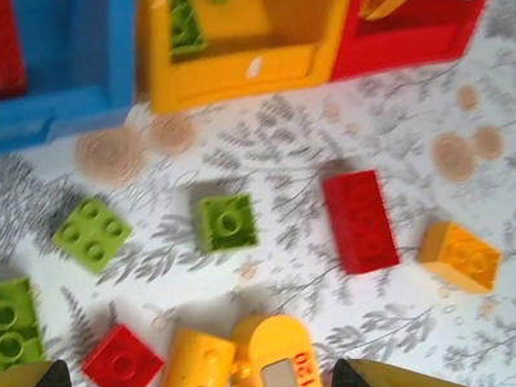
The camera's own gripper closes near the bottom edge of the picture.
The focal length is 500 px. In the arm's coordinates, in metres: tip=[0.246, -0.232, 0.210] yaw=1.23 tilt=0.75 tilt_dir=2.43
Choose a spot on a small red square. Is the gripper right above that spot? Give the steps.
Small red square: at (121, 364)
Going straight down, the gripper lands at: (85, 344)
Error right in the picture ≈ 0.016 m
Error up in the picture ≈ -0.010 m
Picture right, in the arm's axes = (cos(yaw), sin(yaw)) = (cos(1.23), sin(1.23)) = (0.334, 0.942)
Picture up, in the arm's axes = (-sin(yaw), cos(yaw)) = (-0.942, 0.334)
Move = error right * picture right + error up * picture up = 0.016 * (0.334, 0.942) + (-0.010) * (-0.942, 0.334) = (0.015, 0.012) m
New position = tip + move = (0.246, -0.232) + (0.015, 0.012) = (0.261, -0.220) m
Length of the move = sqrt(0.015^2 + 0.012^2) = 0.019 m
Lined up (within 0.02 m)? 0.019 < 0.02, so yes
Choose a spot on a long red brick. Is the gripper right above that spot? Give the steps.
Long red brick: at (360, 220)
Going straight down, the gripper lands at: (85, 344)
Error right in the picture ≈ 0.168 m
Error up in the picture ≈ 0.073 m
Picture right, in the arm's axes = (cos(yaw), sin(yaw)) = (cos(1.23), sin(1.23)) = (0.334, 0.942)
Picture up, in the arm's axes = (-sin(yaw), cos(yaw)) = (-0.942, 0.334)
Move = error right * picture right + error up * picture up = 0.168 * (0.334, 0.942) + 0.073 * (-0.942, 0.334) = (-0.013, 0.183) m
New position = tip + move = (0.246, -0.232) + (-0.013, 0.183) = (0.233, -0.049) m
Length of the move = sqrt((-0.013)^2 + 0.183^2) = 0.183 m
Lined up (within 0.02 m)? 0.183 >= 0.02, so no
